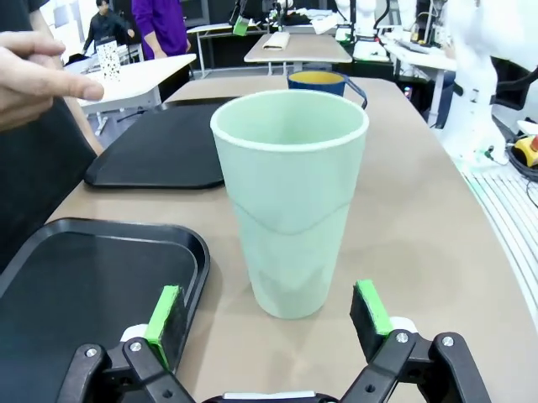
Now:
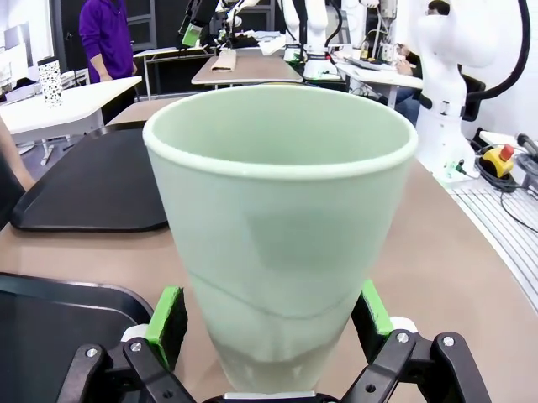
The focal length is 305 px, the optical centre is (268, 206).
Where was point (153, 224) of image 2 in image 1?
[207, 183]
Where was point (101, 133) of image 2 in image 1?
[161, 108]
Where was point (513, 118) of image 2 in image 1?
out of view
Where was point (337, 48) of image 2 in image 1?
[389, 29]
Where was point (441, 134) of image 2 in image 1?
[471, 121]
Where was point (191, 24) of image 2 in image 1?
[240, 17]
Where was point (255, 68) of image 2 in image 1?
[306, 47]
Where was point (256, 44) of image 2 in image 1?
[309, 22]
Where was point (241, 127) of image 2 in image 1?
[267, 116]
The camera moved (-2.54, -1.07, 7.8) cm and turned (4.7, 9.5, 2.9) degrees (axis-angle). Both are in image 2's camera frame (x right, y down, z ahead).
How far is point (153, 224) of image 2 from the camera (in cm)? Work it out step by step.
Match in image 1: (207, 183)
Lens distortion: too large to triangulate
Estimated depth ≈ 28.6 cm
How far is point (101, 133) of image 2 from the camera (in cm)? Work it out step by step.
Match in image 1: (161, 108)
Lens distortion: too large to triangulate
Estimated depth ≈ 53.2 cm
